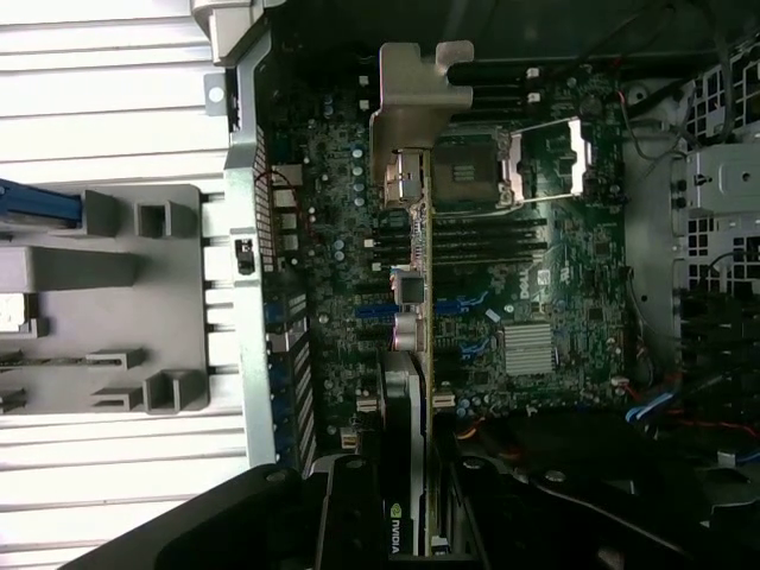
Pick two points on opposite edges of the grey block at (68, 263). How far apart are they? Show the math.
Physical size ≈ 2.7 cm
Opposite edges: (68, 249), (68, 289)
Size in the image = 289 - 249 = 40 px
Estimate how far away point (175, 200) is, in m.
0.423
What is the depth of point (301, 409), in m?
0.342
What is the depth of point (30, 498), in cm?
44.4
